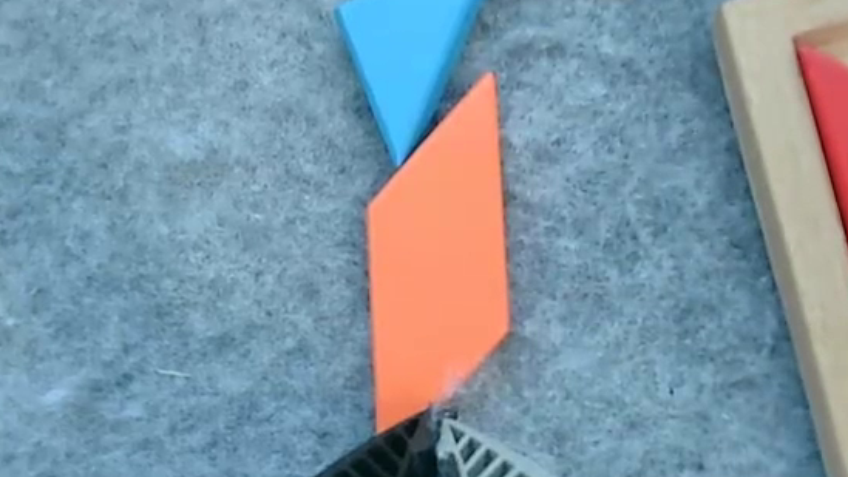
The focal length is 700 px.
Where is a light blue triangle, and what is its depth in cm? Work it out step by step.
Location: (417, 33)
Opposite edges: (335, 12), (454, 64)
Span in pixels = √((454 − 335)² + (64 − 12)²) = 130 px
Physical span ≈ 2.5 cm
Depth = focal length × physical span ÷ span in pixels = 700 × 2.5 ÷ 130 = 13.5 cm
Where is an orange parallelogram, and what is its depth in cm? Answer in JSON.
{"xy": [437, 272], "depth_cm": 12.4}
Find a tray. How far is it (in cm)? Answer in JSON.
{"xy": [780, 264], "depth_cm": 12.0}
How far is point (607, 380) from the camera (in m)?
0.13
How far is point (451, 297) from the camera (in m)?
0.12
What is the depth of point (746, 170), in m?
0.13
